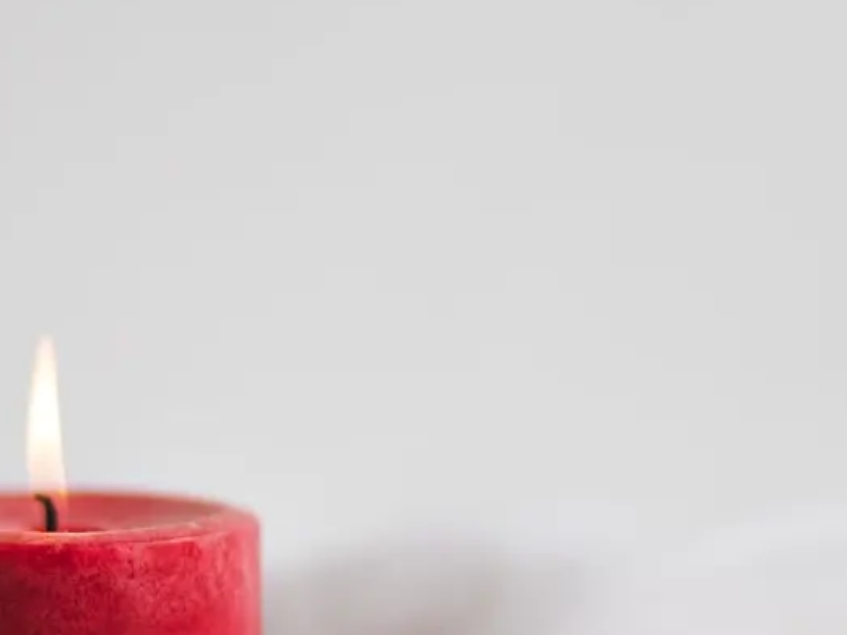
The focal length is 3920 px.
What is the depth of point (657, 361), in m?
0.886
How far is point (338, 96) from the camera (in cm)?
88.5
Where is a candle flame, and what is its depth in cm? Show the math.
Location: (46, 426)
Edge pixels: (44, 336), (47, 496)
Size in the image = √((47 - 44)² + (496 - 336)²) = 160 px
Actual size ≈ 2.7 cm
Depth = focal length · actual size / size in the image = 3920 · 2.7 / 160 = 66.2 cm
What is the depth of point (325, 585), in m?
0.780
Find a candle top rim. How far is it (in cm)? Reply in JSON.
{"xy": [23, 504], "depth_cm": 68.0}
